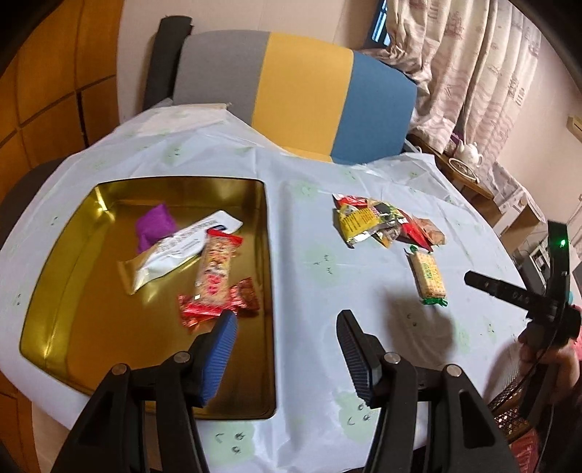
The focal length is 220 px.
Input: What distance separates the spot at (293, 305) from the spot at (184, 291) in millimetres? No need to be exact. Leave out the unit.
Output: 124
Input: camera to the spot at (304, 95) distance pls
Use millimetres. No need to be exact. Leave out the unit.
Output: 781
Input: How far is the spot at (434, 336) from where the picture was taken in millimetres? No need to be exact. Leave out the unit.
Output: 255
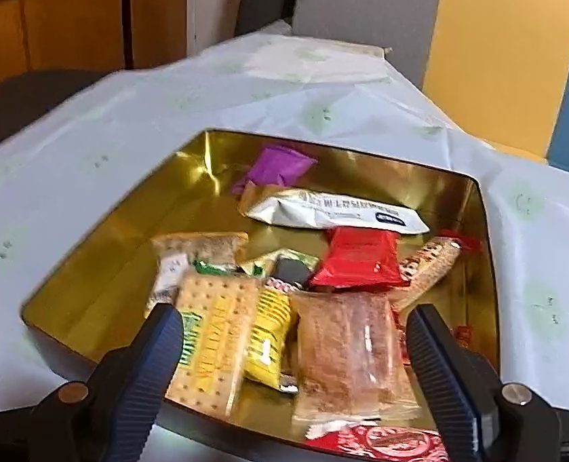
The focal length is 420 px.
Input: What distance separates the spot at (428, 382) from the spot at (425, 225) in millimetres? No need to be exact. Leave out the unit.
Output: 310
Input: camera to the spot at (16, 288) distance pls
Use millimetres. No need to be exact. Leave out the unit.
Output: 294
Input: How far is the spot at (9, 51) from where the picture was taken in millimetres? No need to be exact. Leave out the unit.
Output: 727
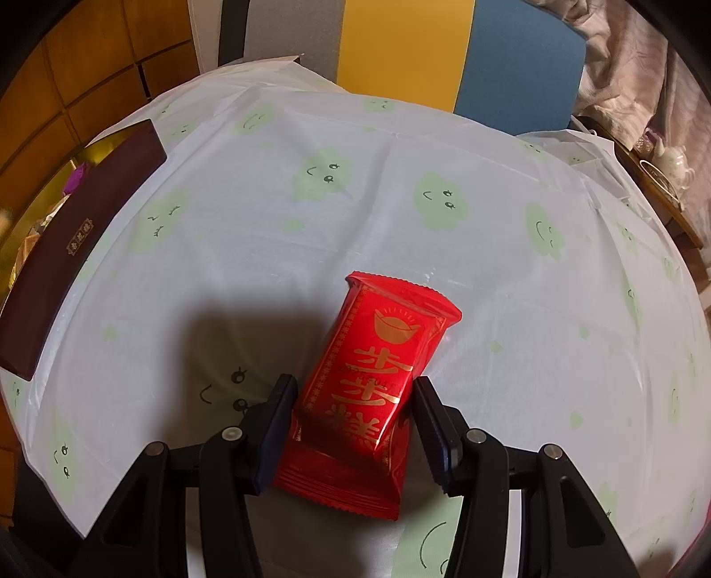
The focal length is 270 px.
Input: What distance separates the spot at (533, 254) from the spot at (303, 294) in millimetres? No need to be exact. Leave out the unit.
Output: 167
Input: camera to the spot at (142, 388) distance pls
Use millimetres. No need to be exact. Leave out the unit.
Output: 111
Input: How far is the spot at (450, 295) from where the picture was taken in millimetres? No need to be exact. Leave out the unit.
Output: 149
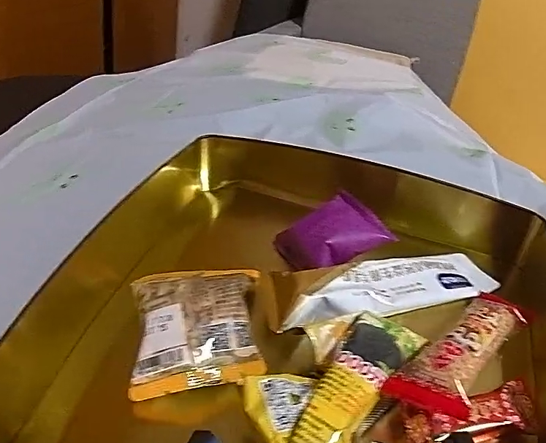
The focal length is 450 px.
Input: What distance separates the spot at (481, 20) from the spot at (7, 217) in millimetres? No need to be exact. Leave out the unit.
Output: 963
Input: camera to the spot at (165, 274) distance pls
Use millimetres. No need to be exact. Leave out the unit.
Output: 283
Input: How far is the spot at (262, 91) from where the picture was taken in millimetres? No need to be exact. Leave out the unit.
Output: 578
